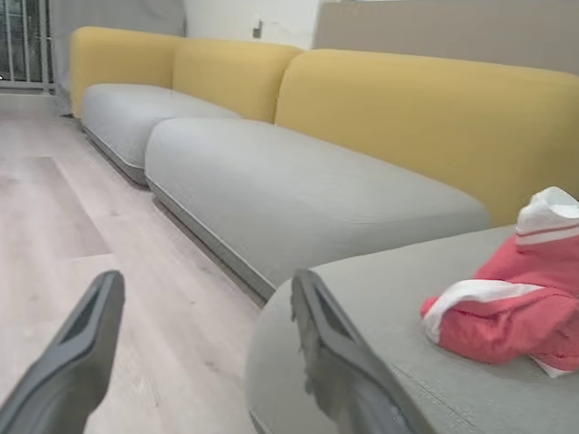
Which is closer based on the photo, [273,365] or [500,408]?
[500,408]

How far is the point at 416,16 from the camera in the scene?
171.9cm

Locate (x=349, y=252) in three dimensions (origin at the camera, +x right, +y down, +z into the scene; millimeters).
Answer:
(117, 71, 888)

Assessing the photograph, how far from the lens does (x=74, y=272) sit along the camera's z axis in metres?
1.110

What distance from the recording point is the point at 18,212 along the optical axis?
139.5 centimetres

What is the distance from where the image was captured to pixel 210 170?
4.185ft

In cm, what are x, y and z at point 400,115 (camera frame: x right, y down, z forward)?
(34.6, -32.5, 144.5)

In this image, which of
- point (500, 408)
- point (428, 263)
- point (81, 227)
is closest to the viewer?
point (500, 408)

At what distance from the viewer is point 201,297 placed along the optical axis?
1.115 m

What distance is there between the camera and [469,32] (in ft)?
5.142

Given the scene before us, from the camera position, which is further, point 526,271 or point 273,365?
point 273,365

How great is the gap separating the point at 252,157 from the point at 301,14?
1386 millimetres

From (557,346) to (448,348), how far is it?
10.1cm

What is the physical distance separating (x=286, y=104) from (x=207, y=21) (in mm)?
1522

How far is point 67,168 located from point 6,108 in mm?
1634

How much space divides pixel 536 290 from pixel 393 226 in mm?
468

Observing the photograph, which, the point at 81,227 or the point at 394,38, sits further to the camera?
the point at 394,38

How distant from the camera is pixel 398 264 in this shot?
67.3 cm

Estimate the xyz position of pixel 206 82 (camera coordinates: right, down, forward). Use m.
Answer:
(-0.470, -0.759, 2.386)

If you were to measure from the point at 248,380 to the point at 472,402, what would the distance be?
0.333 m

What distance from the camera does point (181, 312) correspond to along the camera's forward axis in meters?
1.031

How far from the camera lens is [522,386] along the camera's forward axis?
1.479ft

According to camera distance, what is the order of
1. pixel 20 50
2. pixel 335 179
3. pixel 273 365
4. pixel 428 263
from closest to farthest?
pixel 273 365, pixel 428 263, pixel 335 179, pixel 20 50
